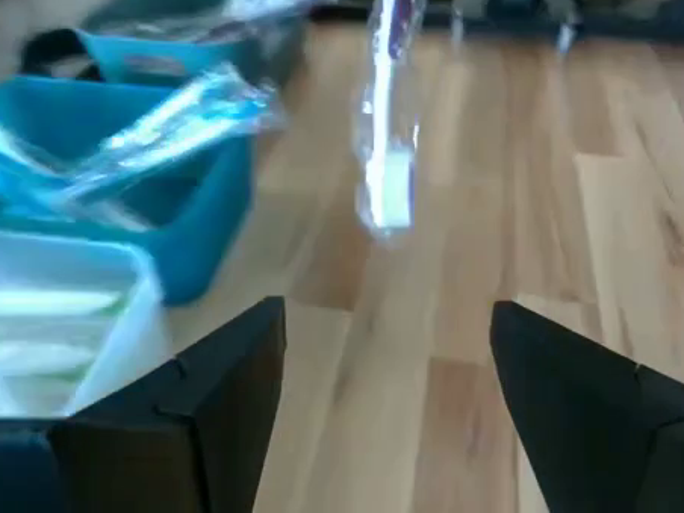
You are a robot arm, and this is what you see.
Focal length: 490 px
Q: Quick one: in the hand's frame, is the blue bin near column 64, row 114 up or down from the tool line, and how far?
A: up: 2.6 cm
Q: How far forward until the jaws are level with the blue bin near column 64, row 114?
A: 25.4 cm
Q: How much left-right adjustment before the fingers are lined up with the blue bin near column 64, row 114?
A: left: 20.7 cm
